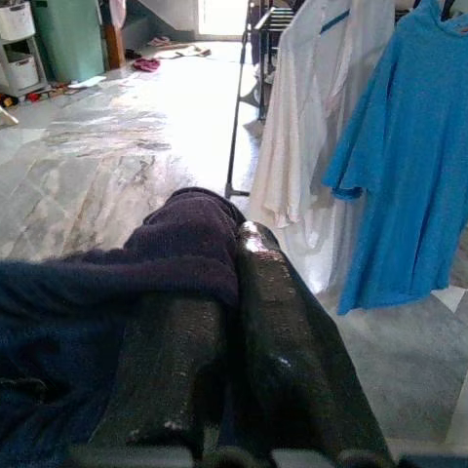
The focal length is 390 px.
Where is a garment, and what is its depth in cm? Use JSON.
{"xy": [409, 150], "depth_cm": 72.0}
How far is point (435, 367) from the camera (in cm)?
92.4
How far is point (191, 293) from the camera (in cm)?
6.5
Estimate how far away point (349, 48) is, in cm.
76.1
